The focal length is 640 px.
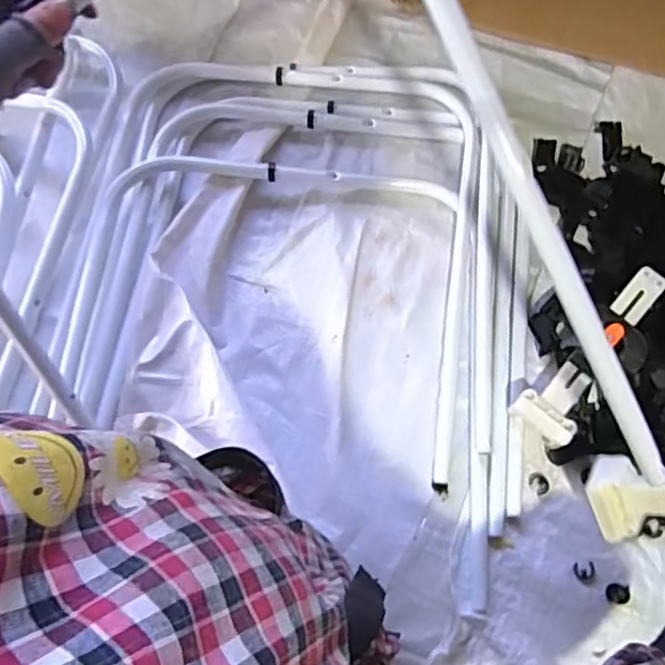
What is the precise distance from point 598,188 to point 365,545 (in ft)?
1.55

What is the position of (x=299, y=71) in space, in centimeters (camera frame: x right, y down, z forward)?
(-3.5, -30.7, 79.4)

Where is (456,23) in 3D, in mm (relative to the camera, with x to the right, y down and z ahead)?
(71, -172, 368)

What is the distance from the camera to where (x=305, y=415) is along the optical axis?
25.79 inches

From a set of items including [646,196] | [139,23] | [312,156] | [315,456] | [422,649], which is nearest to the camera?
[422,649]

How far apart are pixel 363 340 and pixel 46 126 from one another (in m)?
0.44

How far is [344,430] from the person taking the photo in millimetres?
641

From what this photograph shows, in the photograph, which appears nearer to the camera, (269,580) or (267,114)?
(269,580)

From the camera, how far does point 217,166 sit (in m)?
0.74

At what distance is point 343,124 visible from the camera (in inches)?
30.51

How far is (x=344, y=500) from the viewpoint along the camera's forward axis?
1.994 ft

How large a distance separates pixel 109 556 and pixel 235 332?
486 millimetres

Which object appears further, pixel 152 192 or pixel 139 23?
pixel 139 23

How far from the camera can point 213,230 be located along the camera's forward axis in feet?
2.41

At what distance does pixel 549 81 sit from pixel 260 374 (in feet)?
1.63

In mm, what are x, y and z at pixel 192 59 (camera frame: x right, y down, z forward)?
(-170, -335, 847)

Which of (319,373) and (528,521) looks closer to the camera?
(528,521)

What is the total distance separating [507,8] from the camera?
917 mm

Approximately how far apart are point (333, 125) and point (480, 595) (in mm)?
547

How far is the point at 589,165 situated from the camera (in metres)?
0.73

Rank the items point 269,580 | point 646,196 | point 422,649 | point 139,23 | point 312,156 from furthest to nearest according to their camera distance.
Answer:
point 139,23
point 312,156
point 646,196
point 422,649
point 269,580

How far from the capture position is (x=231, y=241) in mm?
744

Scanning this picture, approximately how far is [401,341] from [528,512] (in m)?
0.22
